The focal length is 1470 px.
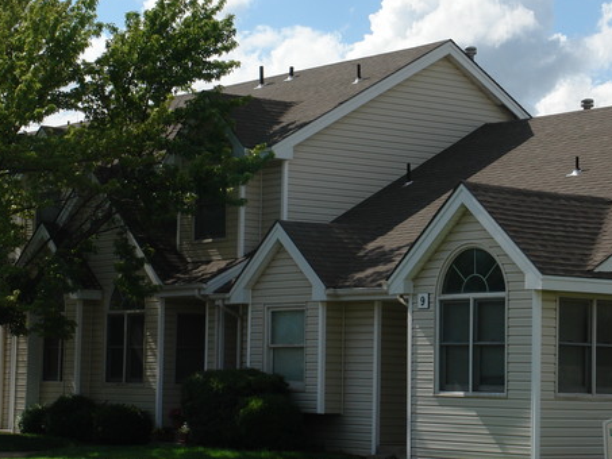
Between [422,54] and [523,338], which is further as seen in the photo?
[422,54]

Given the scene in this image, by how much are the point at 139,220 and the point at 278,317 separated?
4.89m

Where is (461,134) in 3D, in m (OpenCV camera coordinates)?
(3.35, -2.05, 31.67)

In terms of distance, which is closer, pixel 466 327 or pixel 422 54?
pixel 466 327

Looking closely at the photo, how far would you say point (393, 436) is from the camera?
25.1 meters

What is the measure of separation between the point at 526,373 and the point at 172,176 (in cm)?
899

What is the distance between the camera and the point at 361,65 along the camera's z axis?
3212 centimetres

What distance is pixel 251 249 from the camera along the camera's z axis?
2871cm

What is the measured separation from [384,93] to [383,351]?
23.1 feet

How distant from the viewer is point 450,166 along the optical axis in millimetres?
29726

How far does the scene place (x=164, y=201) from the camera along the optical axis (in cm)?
2839

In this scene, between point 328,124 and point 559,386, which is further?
point 328,124

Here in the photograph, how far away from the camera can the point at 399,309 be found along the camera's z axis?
991 inches

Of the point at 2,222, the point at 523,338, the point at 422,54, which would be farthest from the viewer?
the point at 422,54

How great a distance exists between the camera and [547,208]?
23.1m

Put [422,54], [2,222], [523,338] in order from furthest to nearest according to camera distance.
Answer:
[422,54]
[2,222]
[523,338]

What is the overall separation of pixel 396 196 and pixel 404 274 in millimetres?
5996

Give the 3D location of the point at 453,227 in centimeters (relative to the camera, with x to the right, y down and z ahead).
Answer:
(229, -3, 2286)

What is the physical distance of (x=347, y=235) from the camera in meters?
27.0

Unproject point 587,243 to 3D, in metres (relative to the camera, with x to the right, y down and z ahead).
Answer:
(4.33, 0.22, 22.72)

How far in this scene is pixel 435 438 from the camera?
22989mm

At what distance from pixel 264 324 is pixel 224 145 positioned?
4049mm

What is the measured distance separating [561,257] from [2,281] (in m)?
10.4
